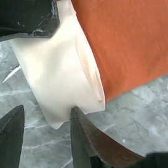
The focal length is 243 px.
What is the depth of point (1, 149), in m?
0.092
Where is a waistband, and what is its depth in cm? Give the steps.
Pixel: (56, 71)
Opposite edges: (26, 78), (91, 51)
Apparent size = √((91 - 26)² + (78 - 51)²) = 70 px
Real size ≈ 4.6 cm
Depth = focal length × real size / apparent size = 243 × 4.6 / 70 = 16.0 cm
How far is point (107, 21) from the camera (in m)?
0.155
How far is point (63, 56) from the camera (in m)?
0.150
